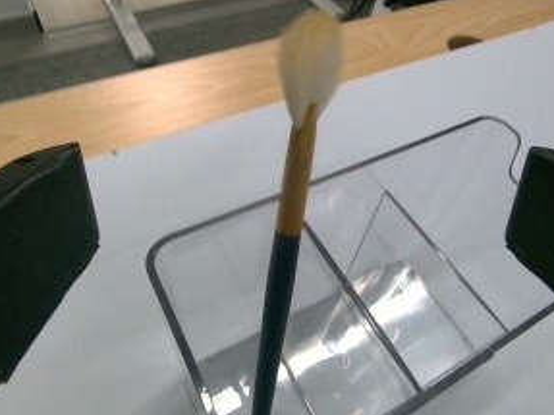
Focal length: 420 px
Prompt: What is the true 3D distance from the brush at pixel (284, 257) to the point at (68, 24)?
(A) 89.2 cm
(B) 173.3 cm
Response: B

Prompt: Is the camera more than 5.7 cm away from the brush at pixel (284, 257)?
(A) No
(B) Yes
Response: B

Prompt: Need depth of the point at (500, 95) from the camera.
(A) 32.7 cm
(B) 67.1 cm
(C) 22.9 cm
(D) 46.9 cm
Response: A

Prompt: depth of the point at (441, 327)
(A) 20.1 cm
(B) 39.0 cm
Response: A

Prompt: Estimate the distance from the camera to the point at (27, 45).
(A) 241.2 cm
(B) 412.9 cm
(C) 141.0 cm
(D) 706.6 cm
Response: C

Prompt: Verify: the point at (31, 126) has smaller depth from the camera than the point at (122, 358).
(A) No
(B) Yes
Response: A

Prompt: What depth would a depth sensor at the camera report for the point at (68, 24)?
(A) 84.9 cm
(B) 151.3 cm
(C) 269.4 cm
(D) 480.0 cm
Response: B

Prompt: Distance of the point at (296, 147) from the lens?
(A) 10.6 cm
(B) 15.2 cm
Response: A

